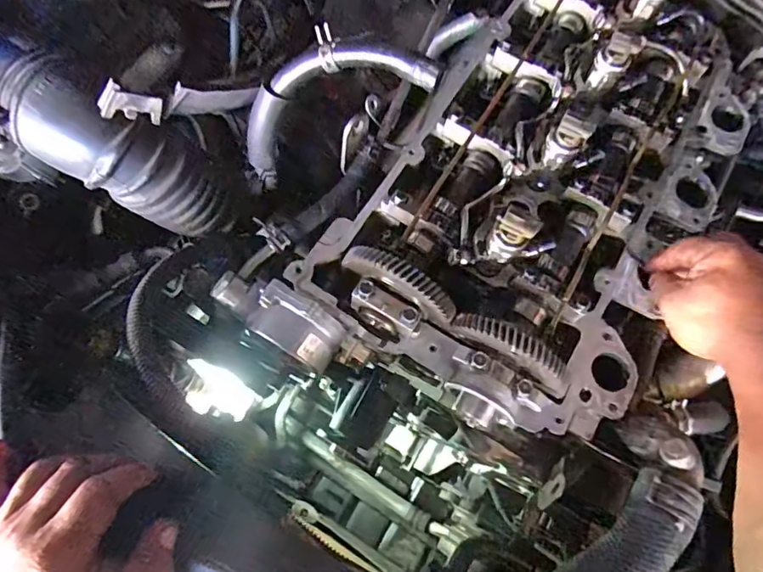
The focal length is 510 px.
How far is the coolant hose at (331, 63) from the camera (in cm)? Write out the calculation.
Edges: (254, 171), (436, 61)
Real size ≈ 17.3 cm
Apparent size = √((436 - 254)² + (171 - 61)²) = 213 px
Depth = focal length × real size / apparent size = 510 × 17.3 / 213 = 41.4 cm
